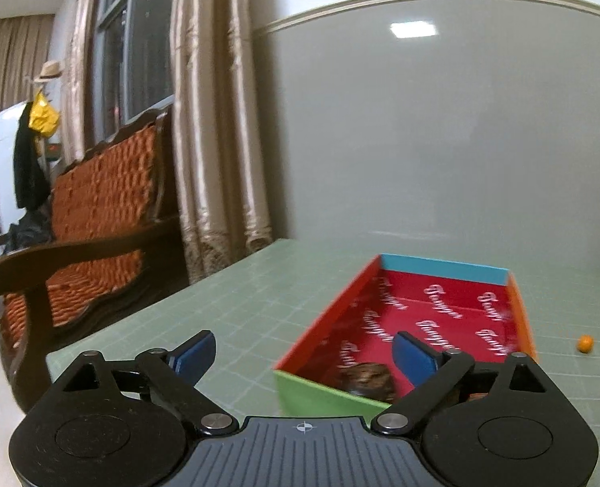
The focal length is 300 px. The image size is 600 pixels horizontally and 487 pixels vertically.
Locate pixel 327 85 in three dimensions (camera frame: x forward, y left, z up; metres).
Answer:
(0.590, -0.058, 0.348)

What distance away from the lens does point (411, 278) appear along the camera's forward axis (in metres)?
0.350

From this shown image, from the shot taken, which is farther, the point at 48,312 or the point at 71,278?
the point at 71,278

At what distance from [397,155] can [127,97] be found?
52.09 inches

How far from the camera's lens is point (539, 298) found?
1.025 ft

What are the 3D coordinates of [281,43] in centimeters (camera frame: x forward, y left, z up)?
(61.7, 4.7, 49.4)

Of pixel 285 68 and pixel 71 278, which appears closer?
pixel 285 68

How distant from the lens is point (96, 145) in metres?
1.128

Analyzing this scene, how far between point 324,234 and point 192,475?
0.659 meters

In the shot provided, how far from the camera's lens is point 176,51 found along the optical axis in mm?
577

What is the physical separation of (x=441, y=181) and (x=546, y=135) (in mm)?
239

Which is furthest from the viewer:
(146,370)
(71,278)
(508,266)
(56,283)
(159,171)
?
(71,278)

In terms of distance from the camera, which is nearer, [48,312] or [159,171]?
[48,312]

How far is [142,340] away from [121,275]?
0.634m

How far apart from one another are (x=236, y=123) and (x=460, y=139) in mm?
475

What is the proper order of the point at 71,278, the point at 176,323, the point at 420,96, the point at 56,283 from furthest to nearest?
the point at 71,278
the point at 56,283
the point at 420,96
the point at 176,323

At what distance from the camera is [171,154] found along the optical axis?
731 millimetres

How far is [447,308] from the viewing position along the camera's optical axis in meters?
0.324

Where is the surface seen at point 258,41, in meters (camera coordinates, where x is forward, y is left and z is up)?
(0.644, 0.109, 0.527)

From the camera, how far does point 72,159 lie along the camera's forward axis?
141.0 cm

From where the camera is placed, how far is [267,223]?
71.0cm

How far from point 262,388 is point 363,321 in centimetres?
13.7

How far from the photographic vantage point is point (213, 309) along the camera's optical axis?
375 mm
